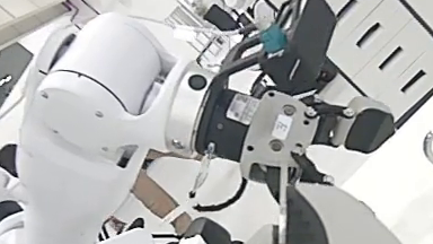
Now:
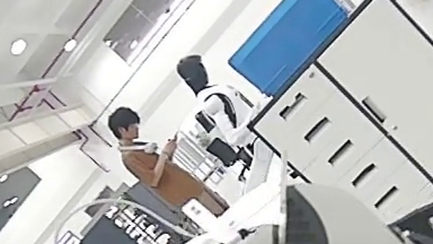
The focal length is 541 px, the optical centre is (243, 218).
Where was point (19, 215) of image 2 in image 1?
[16, 93]
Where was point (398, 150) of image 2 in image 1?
[404, 8]
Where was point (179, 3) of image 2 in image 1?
out of view
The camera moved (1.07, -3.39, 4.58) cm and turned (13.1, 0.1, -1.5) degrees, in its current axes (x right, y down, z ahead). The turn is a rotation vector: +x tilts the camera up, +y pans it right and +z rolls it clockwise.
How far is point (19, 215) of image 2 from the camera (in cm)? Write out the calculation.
Match in image 1: (16, 93)
Lens distortion: small
With the camera's turn undone = (16, 93) rotated by (-13.1, -0.1, 1.5) degrees = (23, 213)
Parallax in x = 23 - 19 = 4 px, too small to triangulate
Estimated depth ≈ 708.2 cm
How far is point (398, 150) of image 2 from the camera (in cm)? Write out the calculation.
Match in image 1: (404, 8)
Lens distortion: small
With the camera's turn undone = (404, 8) rotated by (-13.1, -0.1, 1.5) degrees = (397, 145)
Parallax in y = 145 - 150 = -5 px, too small to triangulate
Estimated depth ≈ 222.5 cm
